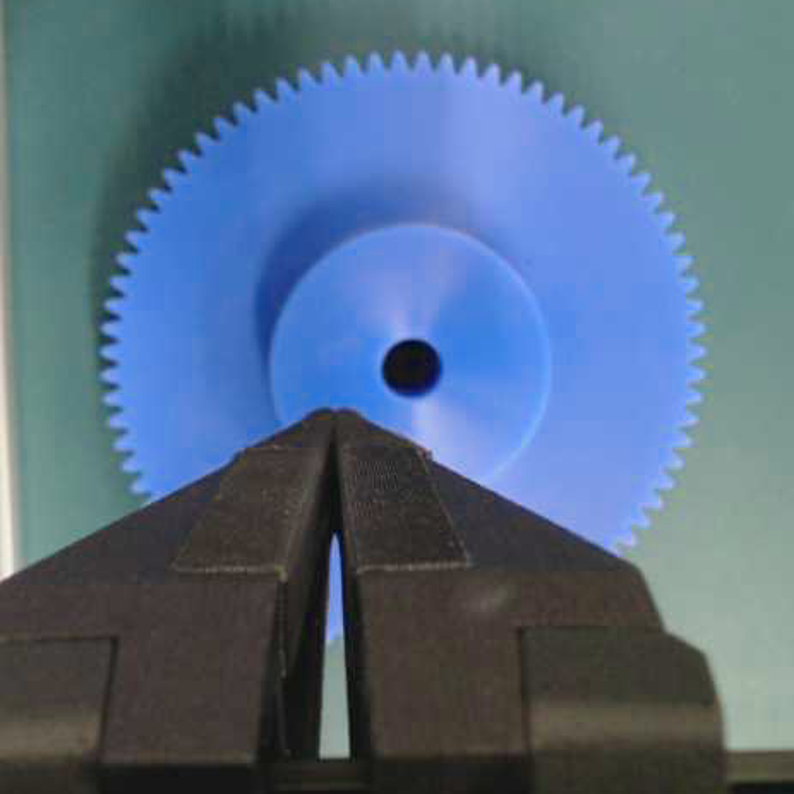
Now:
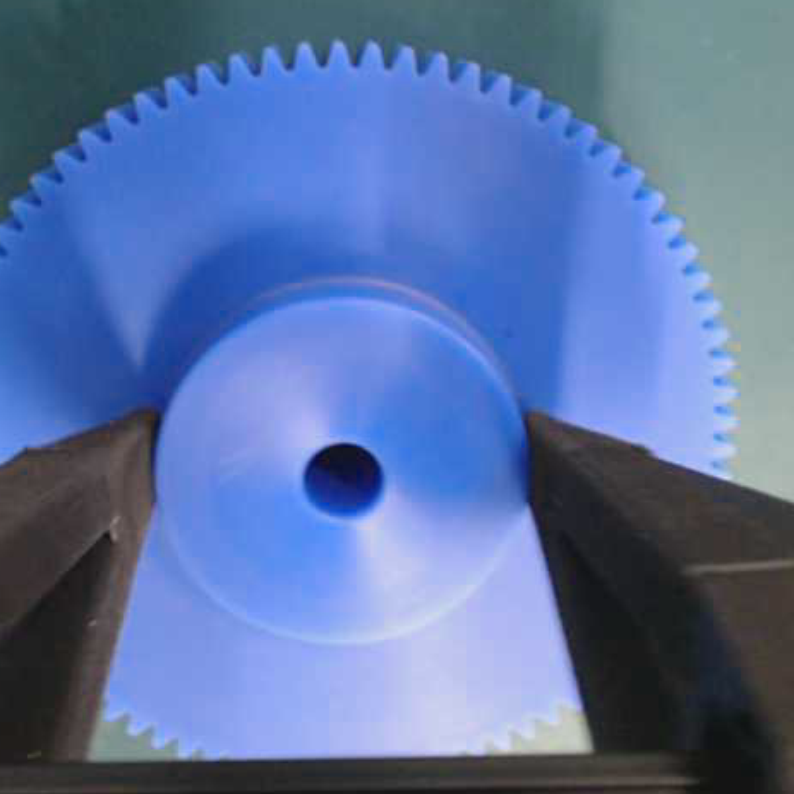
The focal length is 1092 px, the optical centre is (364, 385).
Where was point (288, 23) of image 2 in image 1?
[362, 43]
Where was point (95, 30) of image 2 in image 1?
[219, 57]
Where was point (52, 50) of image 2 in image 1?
[188, 72]
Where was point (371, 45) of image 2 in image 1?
[421, 53]
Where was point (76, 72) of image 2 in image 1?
[205, 88]
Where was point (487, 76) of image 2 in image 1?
[504, 74]
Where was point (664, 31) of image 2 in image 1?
[627, 39]
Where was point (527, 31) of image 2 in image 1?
[528, 43]
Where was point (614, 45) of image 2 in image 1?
[592, 50]
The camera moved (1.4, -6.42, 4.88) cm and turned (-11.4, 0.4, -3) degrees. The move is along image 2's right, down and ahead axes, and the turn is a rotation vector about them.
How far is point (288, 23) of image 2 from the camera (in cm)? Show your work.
Same point in image 1: (362, 43)
Lens distortion: small
With the camera's turn undone = (362, 43) rotated by (11.4, -0.4, 3) degrees = (379, -215)
Shift in y = -215 − 23 = -238 px
Pixels from centre = -215 − 385 = -600 px
Depth = (focal length × move down − pixels from centre × move ahead) / shift = (1092 × (-6.42) − (-600) × 4.88) / (-238) = (-7010.64 − (-2928)) / (-238) = -4082.64 / (-238) = 17.2 cm
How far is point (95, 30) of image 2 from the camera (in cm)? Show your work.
Same point in image 1: (219, 57)
Lens distortion: small
With the camera's turn undone = (219, 57) rotated by (11.4, -0.4, 3) degrees = (223, -207)
Shift in y = -207 − 30 = -237 px
Pixels from centre = -207 − 385 = -592 px
Depth = (focal length × move down − pixels from centre × move ahead) / shift = (1092 × (-6.42) − (-592) × 4.88) / (-237) = (-7010.64 − (-2888.96)) / (-237) = -4121.68 / (-237) = 17.4 cm
